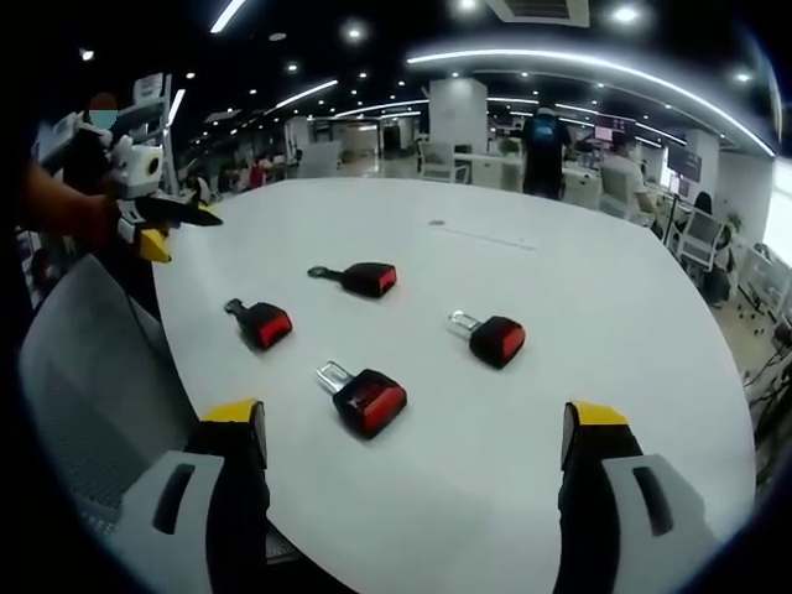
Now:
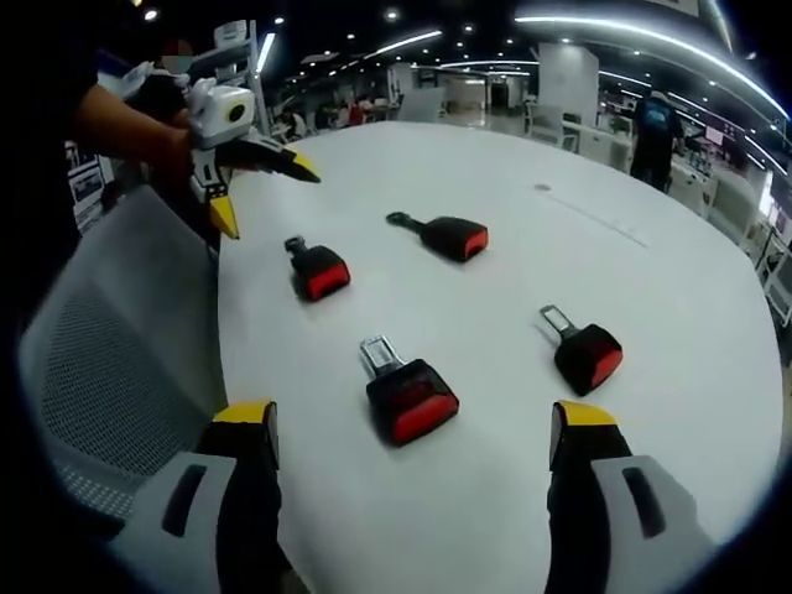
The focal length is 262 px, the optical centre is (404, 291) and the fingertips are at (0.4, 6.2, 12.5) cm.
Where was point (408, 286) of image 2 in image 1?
[340, 323]
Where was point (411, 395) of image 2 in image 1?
[370, 392]
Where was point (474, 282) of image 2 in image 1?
[391, 310]
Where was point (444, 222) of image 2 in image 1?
[359, 267]
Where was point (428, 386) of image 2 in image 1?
[381, 384]
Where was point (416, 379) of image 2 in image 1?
[370, 381]
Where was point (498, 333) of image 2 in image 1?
[419, 341]
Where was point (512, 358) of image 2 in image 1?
[435, 355]
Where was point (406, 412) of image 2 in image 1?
[370, 406]
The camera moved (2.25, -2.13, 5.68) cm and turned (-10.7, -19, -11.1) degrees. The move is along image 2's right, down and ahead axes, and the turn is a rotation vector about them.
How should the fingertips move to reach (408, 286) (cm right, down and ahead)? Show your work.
Same point in image 1: (340, 323)
Lens distortion: too large to triangulate
Estimated depth ≈ 26.7 cm
Right of the camera = (x - centre x) · depth / focal length = (408 - 404) · 26.7 / 262 = 0.4 cm
Down from the camera = (y - centre y) · depth / focal length = (286 - 291) · 26.7 / 262 = -0.5 cm
From the fingertips = (right, down, depth) - fingertips = (0.4, -0.5, 26.7) - (0.4, 6.2, 12.5) = (0.0, -6.7, 14.2) cm
Between the fingers? no
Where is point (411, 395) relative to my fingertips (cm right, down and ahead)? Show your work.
Same point in image 1: (370, 392)
Lens distortion: small
Without the rotation = (370, 392) rotated by (10.7, 19, 11.1) degrees = (444, 339)
Disparity in y = 339 - 395 = -56 px
Pixels from centre = 339 - 291 = 48 px
Depth = (focal length · move down - pixels from centre · move ahead) / disparity = (262 · (-2.13) - 48 · 5.68) / (-56) = (-558.06 - 272.64) / (-56) = -830.7 / (-56) = 14.8 cm
Right of the camera ≈ 0.4 cm
Down from the camera ≈ 6.2 cm
From the fingertips = (right, down, depth) - fingertips = (0.4, 6.2, 14.8) - (0.4, 6.2, 12.5) = (0.0, 0.0, 2.3) cm
Between the fingers? no
